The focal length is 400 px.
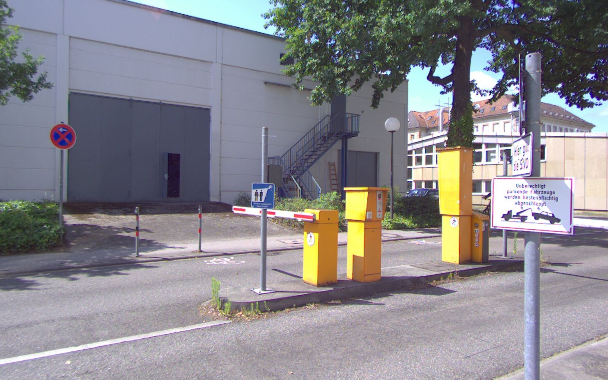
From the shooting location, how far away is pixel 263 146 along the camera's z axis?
19620 millimetres

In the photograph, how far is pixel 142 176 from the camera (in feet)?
53.5

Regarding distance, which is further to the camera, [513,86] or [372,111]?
[372,111]

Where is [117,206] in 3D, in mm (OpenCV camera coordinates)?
(-6658, 580, 13639)

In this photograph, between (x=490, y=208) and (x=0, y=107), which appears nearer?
(x=490, y=208)

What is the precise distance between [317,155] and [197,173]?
6.02 meters

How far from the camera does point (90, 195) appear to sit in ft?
49.7

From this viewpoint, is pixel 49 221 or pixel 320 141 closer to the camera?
pixel 49 221

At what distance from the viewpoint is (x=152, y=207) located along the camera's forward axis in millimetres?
14160

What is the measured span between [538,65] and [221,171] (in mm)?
16711

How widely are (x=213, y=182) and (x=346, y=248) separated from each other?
13.0 meters

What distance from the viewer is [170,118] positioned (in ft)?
55.6

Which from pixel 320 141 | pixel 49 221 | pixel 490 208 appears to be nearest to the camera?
pixel 490 208

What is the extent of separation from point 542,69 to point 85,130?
1627 centimetres

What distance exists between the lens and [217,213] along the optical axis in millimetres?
14043

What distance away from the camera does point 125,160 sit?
1594 cm

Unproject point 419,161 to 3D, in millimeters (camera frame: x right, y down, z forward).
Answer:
(11681, -2799, 41279)

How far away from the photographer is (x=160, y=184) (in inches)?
660

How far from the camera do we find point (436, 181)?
7756 mm

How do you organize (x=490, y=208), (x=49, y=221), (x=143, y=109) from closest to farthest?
(x=490, y=208) < (x=49, y=221) < (x=143, y=109)

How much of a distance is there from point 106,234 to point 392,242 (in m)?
7.57

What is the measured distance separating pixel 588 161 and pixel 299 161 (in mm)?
21237

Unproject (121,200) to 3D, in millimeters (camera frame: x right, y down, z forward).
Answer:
(-7063, 404, 14869)
